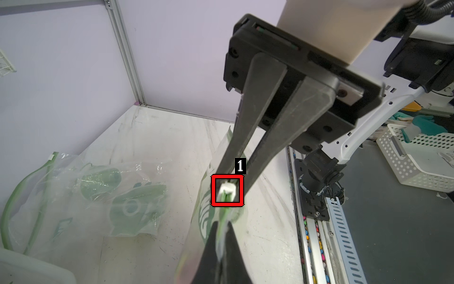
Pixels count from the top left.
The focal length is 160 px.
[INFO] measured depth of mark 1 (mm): 92
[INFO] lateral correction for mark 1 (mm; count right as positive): 2
